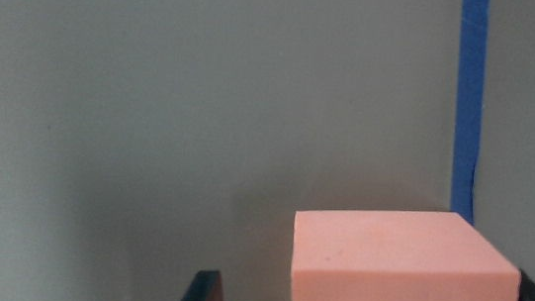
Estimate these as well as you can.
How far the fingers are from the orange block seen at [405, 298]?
~37 millimetres

